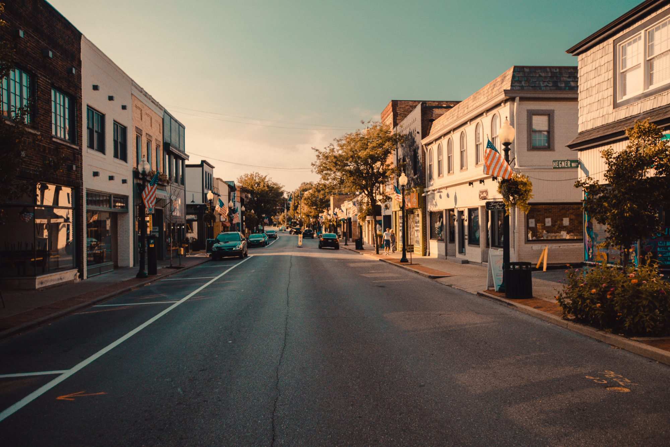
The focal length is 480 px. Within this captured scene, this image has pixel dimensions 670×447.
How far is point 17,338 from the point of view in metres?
8.50

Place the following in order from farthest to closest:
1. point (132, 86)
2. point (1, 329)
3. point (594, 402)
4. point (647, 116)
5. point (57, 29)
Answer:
point (132, 86) > point (57, 29) > point (647, 116) > point (1, 329) > point (594, 402)

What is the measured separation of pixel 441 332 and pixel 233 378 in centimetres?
400

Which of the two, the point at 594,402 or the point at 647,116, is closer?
the point at 594,402

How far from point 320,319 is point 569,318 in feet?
15.7

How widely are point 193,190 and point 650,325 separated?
1644 inches

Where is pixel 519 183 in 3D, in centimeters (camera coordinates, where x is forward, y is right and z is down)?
(1252, 483, -103)

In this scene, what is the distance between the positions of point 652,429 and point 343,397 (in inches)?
115

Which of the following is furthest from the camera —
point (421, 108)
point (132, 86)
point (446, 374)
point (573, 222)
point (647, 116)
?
point (421, 108)

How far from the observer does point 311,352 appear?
23.1ft

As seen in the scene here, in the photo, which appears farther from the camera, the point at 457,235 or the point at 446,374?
the point at 457,235

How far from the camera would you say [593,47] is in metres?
13.7

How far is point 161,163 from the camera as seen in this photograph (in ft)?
97.8

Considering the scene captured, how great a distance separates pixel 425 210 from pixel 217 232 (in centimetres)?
2874

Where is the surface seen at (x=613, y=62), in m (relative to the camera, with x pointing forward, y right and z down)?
(12.84, 7.46, -4.31)

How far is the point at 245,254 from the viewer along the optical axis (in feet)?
103

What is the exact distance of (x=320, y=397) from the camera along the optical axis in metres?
5.20

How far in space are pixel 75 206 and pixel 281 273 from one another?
7990 mm

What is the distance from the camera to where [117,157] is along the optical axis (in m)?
22.3

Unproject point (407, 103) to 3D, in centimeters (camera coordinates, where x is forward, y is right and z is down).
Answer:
(3781, 573, -945)

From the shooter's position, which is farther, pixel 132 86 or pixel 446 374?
pixel 132 86

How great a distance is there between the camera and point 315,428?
4.41m

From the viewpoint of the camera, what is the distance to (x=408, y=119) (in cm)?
3344
